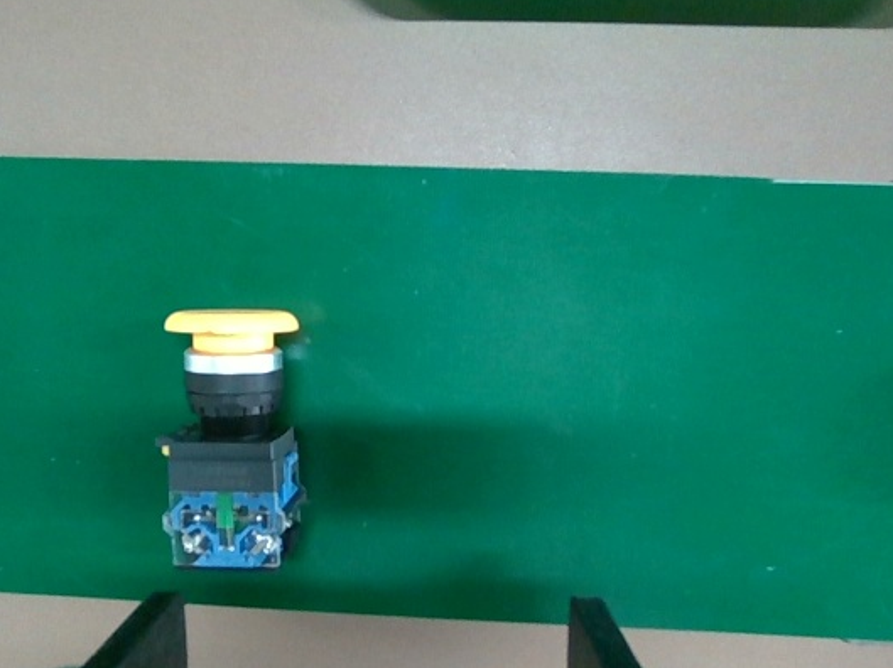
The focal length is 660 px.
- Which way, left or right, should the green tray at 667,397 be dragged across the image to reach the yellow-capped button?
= left
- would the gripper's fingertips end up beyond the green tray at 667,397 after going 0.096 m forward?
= Yes
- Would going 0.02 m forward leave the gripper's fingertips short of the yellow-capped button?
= Yes
